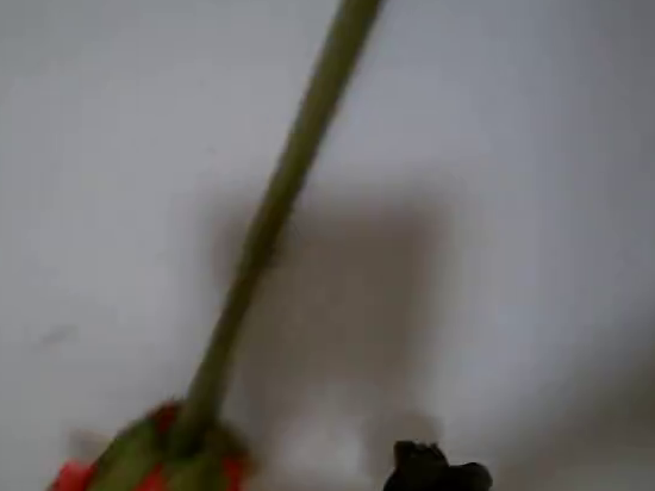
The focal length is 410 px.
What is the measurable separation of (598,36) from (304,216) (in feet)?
0.242

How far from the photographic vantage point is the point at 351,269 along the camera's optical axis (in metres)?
0.122

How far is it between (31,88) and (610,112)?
13.6cm

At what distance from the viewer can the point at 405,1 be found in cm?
8.9

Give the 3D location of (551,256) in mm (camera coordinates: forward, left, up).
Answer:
(117, -60, -3)

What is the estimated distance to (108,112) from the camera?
0.102 m

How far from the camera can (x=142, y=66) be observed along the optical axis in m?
0.097

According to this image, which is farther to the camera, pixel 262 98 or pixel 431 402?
pixel 431 402

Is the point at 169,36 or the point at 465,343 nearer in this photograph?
the point at 169,36

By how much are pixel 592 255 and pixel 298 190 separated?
3.13 inches

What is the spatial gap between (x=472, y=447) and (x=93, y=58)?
17.6 cm

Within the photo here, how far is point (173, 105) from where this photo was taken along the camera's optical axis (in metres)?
0.101

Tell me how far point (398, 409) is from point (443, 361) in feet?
0.093

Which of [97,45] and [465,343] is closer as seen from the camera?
[97,45]

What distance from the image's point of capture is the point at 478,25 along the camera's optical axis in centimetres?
9.1

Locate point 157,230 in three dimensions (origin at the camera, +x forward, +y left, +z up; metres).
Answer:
(0.119, 0.050, 0.004)

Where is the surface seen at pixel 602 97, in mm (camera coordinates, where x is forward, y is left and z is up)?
(97, -59, 32)

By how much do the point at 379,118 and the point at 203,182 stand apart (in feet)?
0.159

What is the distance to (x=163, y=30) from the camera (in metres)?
0.093

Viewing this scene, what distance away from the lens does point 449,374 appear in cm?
14.2

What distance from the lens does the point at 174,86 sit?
99 mm
